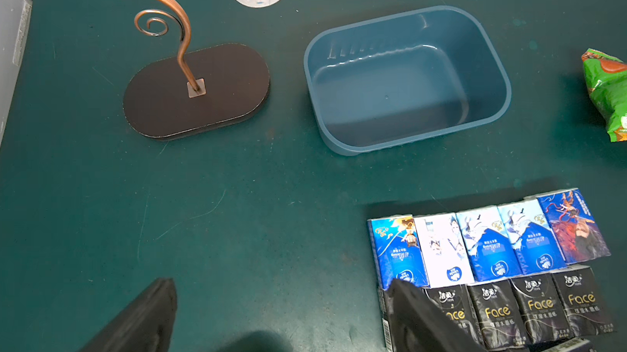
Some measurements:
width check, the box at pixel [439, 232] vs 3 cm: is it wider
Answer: Yep.
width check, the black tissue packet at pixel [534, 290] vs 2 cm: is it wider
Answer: Yep.
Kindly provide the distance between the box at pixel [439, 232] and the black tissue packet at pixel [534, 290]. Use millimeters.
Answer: The straight-line distance between the box at pixel [439, 232] and the black tissue packet at pixel [534, 290] is 115 mm.
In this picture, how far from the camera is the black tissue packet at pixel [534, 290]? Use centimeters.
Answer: The black tissue packet at pixel [534, 290] sits 29.0 cm from the camera.
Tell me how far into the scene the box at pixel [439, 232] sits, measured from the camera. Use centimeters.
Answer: Looking through the camera, the box at pixel [439, 232] is about 30.5 cm away.
